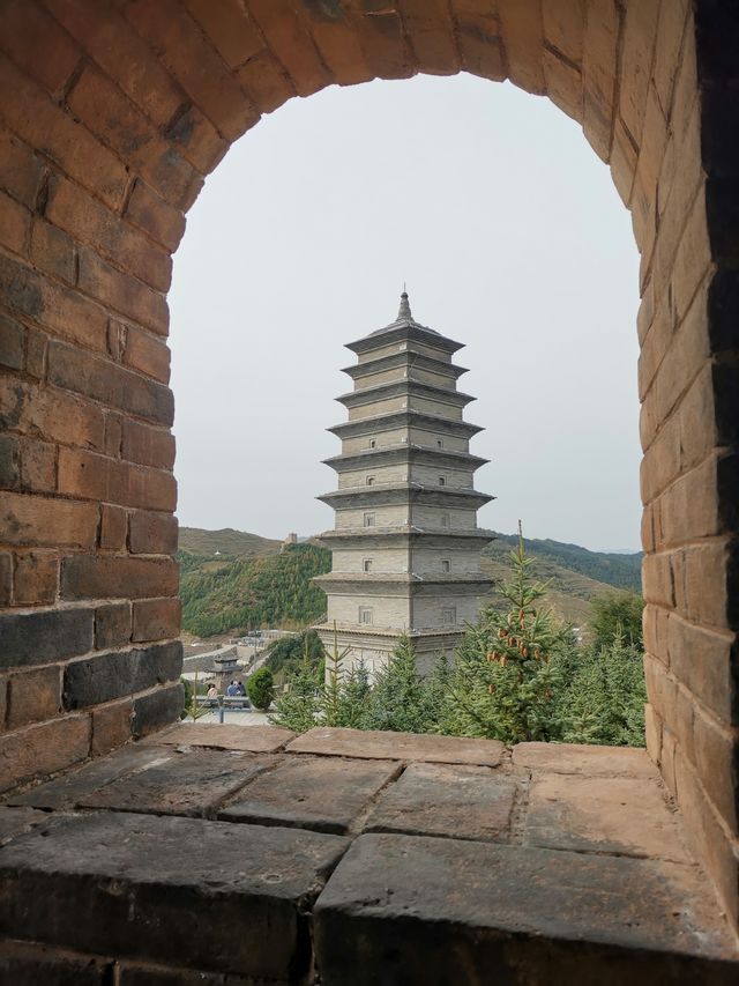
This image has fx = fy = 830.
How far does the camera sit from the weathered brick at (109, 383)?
1.67 m

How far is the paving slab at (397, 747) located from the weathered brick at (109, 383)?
0.94 m

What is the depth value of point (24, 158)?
1.50 m

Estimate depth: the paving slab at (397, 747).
1.69 m

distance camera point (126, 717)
1.68 m

